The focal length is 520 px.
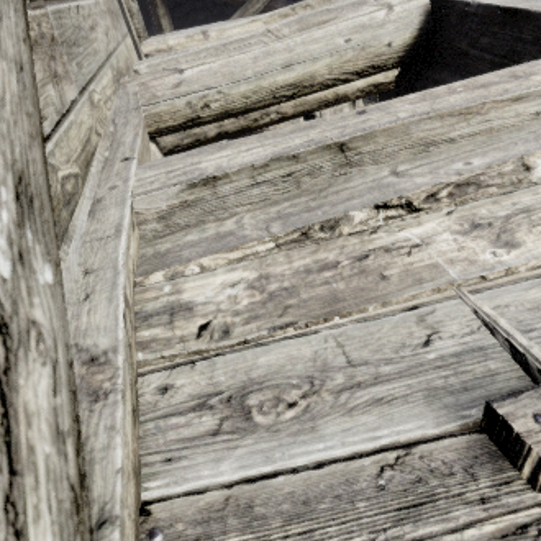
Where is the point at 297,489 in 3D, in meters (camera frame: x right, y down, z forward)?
(0.05, 0.40, 0.90)

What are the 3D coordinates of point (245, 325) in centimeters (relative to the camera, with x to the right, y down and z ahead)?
(-7, 15, 136)

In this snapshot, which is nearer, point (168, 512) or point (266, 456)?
point (168, 512)

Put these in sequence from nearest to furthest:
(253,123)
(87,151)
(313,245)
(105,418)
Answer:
(105,418) → (313,245) → (87,151) → (253,123)

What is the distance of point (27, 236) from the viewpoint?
1.80 feet

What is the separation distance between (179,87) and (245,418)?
3.33 m

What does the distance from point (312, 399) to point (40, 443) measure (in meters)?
0.75

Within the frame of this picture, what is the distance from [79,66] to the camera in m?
2.59

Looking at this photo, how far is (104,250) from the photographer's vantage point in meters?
1.52

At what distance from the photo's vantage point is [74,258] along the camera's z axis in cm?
146

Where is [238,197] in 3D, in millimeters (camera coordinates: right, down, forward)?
(-127, -244, 1965)

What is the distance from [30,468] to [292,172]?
1.66 metres

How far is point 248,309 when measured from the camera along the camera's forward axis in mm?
1424

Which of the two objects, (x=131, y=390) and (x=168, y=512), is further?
(x=131, y=390)

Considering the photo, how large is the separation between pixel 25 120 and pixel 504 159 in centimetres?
150

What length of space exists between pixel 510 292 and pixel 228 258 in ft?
2.60

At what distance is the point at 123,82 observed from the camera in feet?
13.0

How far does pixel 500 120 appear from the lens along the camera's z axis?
205 centimetres

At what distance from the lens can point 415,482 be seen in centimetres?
88

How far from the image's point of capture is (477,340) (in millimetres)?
1189

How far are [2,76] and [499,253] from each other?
1.22 metres

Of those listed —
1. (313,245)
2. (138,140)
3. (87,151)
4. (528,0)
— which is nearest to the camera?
(313,245)

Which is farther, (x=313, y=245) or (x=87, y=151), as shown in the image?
(x=87, y=151)
